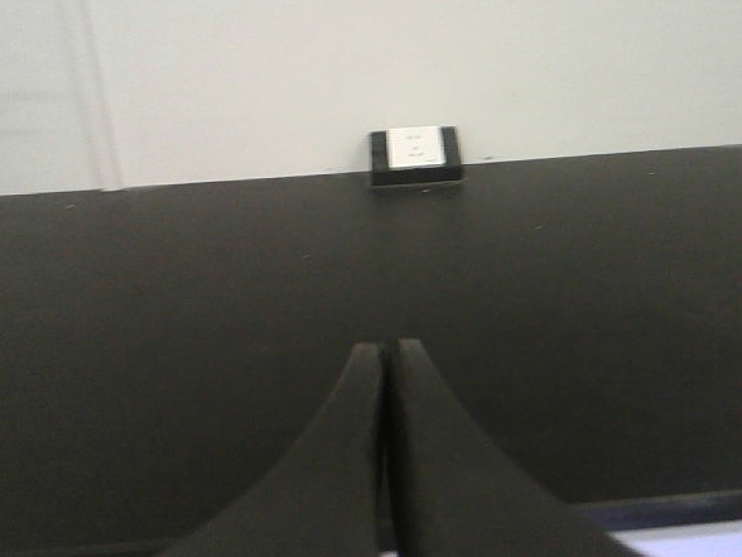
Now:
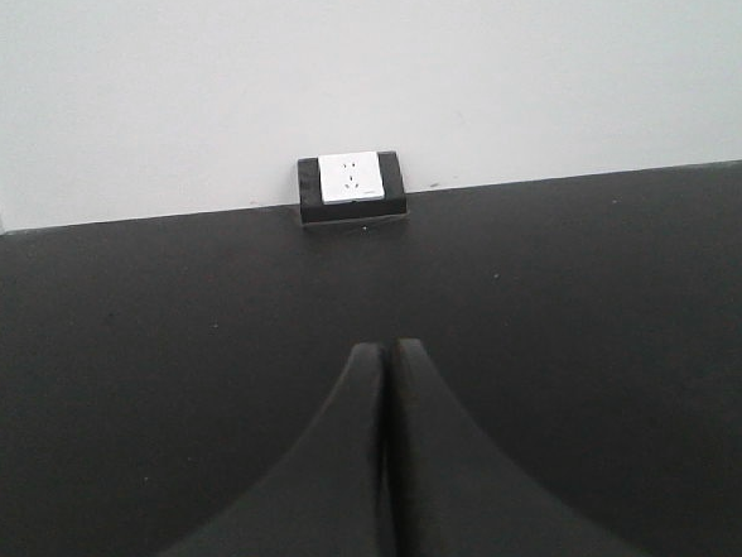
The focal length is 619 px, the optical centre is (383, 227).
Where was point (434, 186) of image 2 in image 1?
[488, 158]
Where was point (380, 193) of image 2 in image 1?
[440, 162]
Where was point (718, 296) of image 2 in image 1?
[734, 247]
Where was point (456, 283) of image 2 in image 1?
[505, 233]
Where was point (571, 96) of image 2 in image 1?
[617, 79]
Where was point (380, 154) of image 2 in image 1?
[442, 129]
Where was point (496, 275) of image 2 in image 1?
[540, 228]
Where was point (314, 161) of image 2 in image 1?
[383, 133]
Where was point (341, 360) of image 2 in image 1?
[408, 283]
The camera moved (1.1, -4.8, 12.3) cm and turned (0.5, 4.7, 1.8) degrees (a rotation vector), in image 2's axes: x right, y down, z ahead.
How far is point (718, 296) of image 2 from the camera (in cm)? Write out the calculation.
In image 1: (734, 247)
Lens distortion: small
With the camera's turn undone = (734, 247) rotated by (-0.5, -4.7, -1.8) degrees = (670, 242)
Shift in y = 242 - 296 = -54 px
Pixels from centre = 242 - 227 = 15 px
Depth = (focal length * move down - pixels from centre * move ahead) / shift = (619 * (-4.8) - 15 * 12.3) / (-54) = (-2971.2 - 184.5) / (-54) = -3155.7 / (-54) = 58.4 cm
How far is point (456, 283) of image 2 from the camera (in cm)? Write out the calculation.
In image 1: (505, 233)
Lens distortion: small
With the camera's turn undone = (505, 233) rotated by (-0.5, -4.7, -1.8) degrees = (453, 235)
Shift in y = 235 - 283 = -48 px
Pixels from centre = 235 - 227 = 8 px
Depth = (focal length * move down - pixels from centre * move ahead) / shift = (619 * (-4.8) - 8 * 12.3) / (-48) = (-2971.2 - 98.4) / (-48) = -3069.6 / (-48) = 63.9 cm
